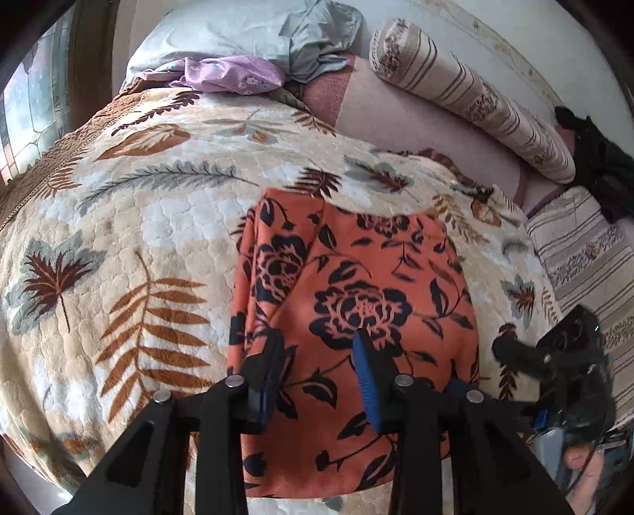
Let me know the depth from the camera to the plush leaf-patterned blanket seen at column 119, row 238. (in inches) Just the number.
7.5
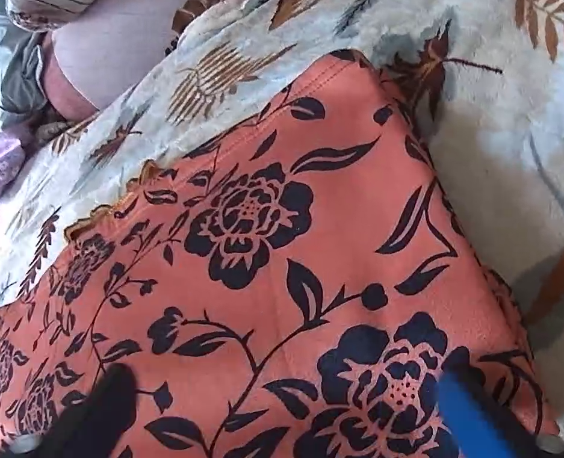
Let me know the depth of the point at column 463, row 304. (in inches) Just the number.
4.9
